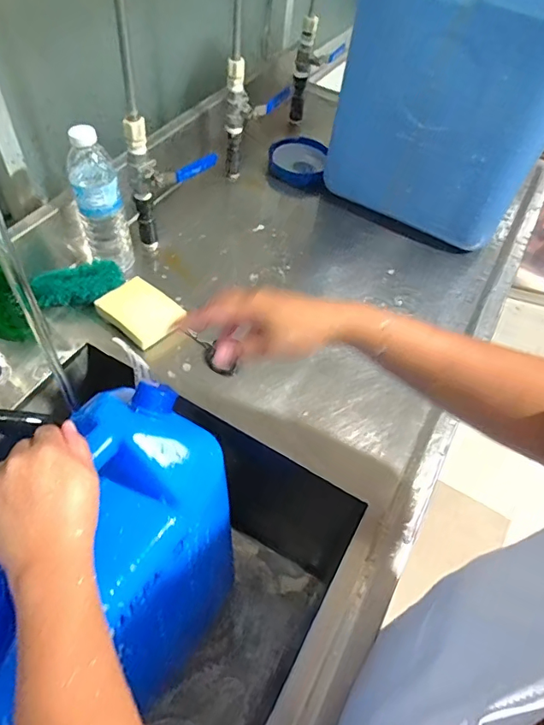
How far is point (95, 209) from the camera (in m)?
0.63
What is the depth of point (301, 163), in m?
0.91
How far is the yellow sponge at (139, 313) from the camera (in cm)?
67.0
